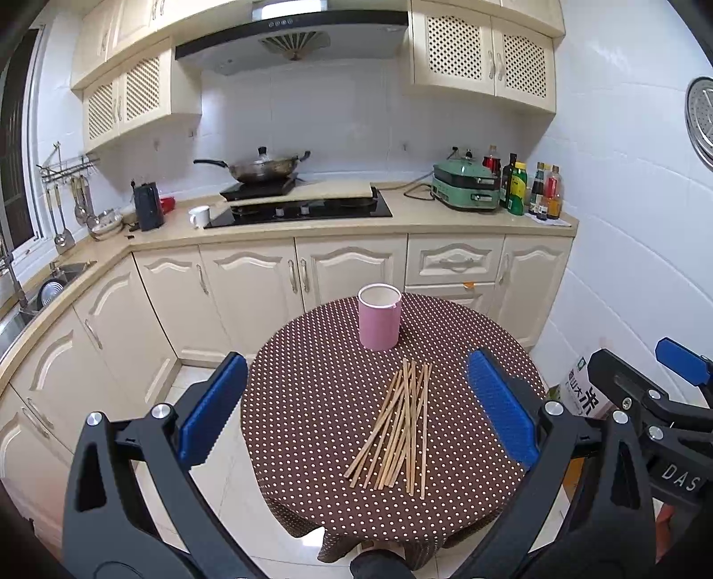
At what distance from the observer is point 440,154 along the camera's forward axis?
129.6 centimetres

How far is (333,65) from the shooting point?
3.497 feet

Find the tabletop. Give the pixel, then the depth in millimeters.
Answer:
[311, 401], 403 millimeters

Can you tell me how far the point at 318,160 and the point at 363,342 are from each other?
3.601 ft

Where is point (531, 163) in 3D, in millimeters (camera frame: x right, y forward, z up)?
(949, 1197, 614)

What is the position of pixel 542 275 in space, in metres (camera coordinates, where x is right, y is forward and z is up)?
(0.815, 1.023, -0.002)

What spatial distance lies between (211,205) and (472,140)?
55.36 inches

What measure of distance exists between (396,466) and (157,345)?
1.305 metres

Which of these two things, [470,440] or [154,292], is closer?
[470,440]

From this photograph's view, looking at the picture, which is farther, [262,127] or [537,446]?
[262,127]

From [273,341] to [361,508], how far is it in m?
0.368

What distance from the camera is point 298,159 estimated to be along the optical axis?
1.058 meters

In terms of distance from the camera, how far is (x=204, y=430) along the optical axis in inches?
2.88

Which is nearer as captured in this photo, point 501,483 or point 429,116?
point 501,483

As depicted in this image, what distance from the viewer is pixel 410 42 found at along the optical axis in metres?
0.782

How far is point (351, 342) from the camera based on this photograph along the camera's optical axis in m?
0.529

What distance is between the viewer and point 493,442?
0.310m

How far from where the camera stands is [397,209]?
3.453ft
